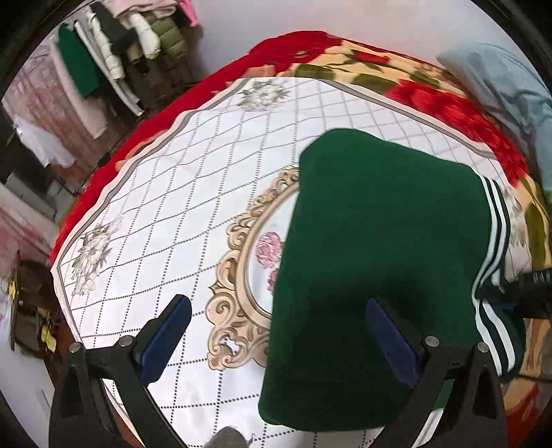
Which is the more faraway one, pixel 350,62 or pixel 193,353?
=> Pixel 350,62.
